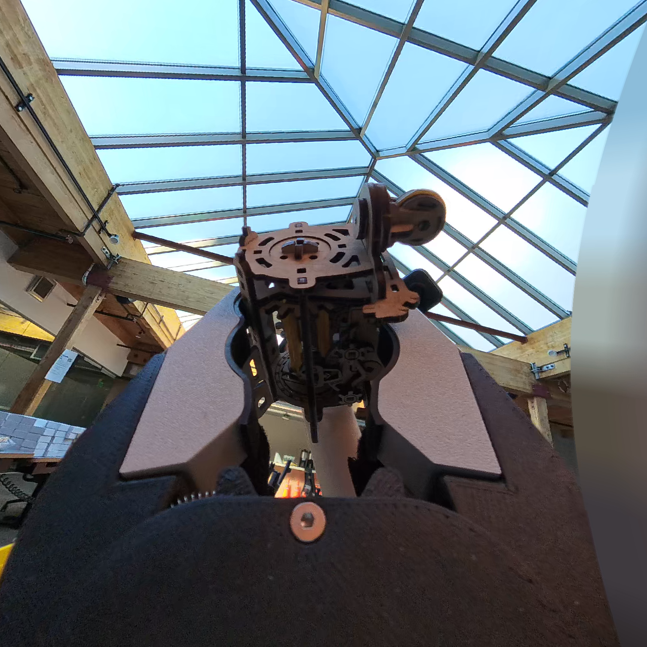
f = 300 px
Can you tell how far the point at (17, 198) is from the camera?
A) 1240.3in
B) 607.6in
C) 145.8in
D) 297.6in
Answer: C)
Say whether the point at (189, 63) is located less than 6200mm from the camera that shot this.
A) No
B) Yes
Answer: B)
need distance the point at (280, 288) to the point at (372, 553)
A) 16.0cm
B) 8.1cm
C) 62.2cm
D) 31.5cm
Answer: B)
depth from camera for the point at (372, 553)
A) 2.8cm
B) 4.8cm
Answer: B)
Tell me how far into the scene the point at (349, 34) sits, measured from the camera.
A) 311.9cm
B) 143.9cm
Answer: A)
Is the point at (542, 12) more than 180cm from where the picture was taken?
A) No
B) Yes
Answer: B)
